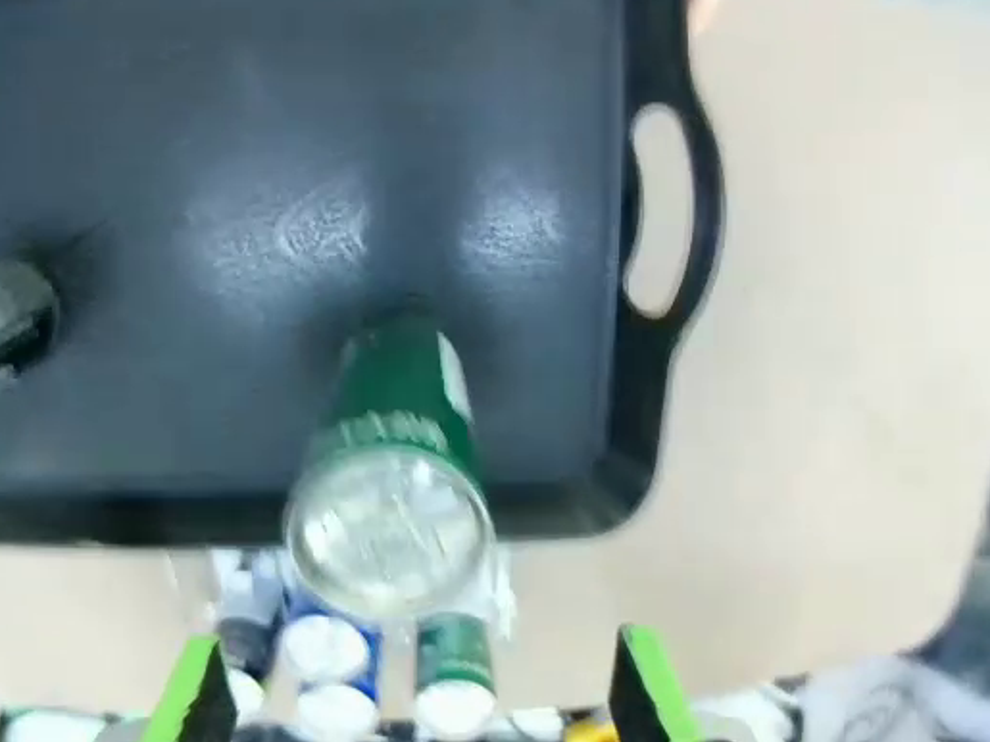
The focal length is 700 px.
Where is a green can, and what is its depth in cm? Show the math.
Pixel: (456, 689)
Edges: (416, 678), (493, 678)
Size in the image = 493 - 416 = 77 px
Real size ≈ 4.7 cm
Distance from the camera = focal length × real size / size in the image = 700 × 4.7 / 77 = 42.7 cm
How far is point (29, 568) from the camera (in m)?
0.54
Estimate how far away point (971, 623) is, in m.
1.59
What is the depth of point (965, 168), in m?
0.41
